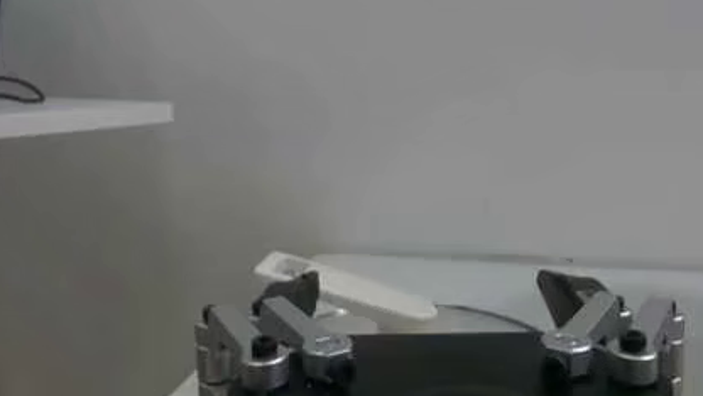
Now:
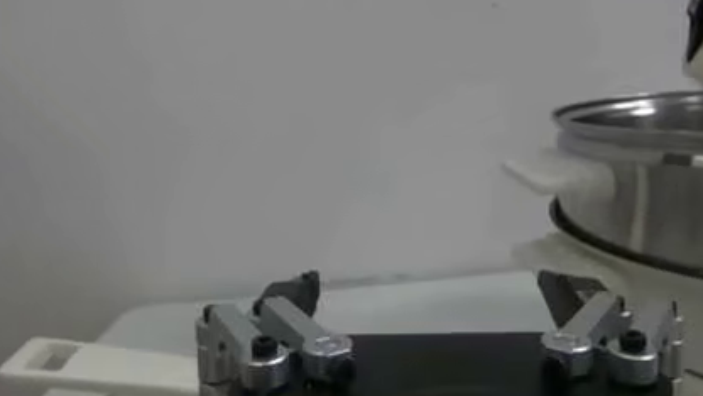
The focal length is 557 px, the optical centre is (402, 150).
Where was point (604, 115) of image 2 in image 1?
out of view
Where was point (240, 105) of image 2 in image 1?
[435, 79]
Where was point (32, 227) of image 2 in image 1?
[247, 172]
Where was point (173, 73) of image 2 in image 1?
[378, 46]
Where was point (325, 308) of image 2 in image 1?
[496, 278]
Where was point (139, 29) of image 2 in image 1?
[353, 5]
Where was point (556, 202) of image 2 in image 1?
out of view
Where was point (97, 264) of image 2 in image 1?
[294, 211]
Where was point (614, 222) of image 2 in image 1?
out of view
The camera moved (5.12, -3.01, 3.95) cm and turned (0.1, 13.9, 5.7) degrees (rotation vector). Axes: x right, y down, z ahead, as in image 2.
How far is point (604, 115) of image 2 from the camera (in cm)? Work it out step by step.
Match in image 1: out of view, so can't triangulate
Depth ~ 44.5 cm
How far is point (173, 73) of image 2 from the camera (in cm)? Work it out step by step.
Match in image 1: (378, 46)
Lens distortion: small
Corrected for the turn = (378, 46) rotated by (-0.1, -13.9, -5.7) degrees = (228, 52)
Shift in x = 228 - 173 = 55 px
Pixels from centre = 228 - 402 = -174 px
Depth = (focal length * move right - pixels from centre * move ahead) / shift = (557 * 5.12 - (-174) * 3.95) / 55 = (2851.84 - (-687.3)) / 55 = 3539.14 / 55 = 64.3 cm
